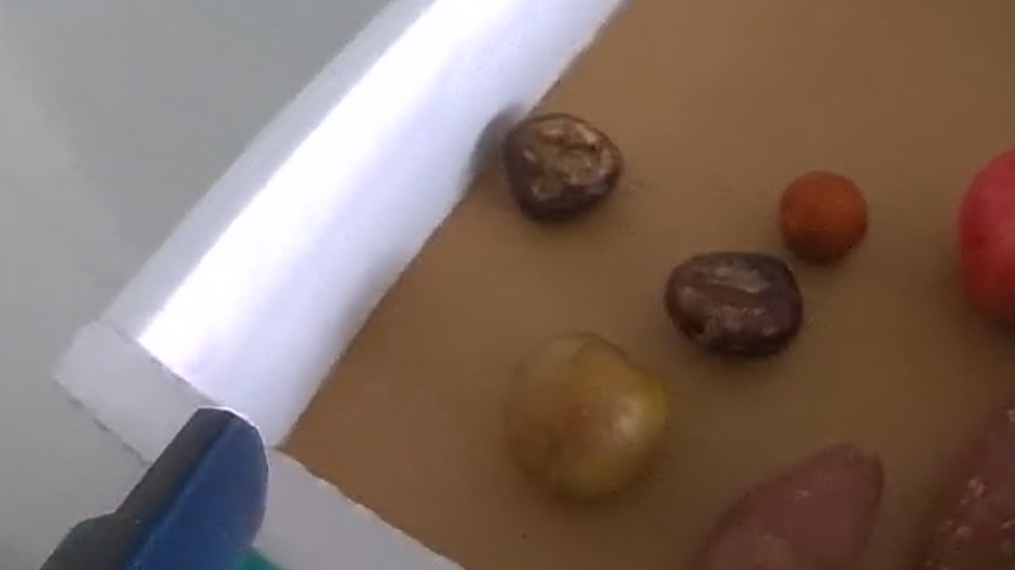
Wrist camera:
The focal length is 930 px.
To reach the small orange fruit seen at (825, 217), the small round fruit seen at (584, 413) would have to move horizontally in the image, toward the right.
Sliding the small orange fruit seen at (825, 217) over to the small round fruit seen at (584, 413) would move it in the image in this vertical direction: down.
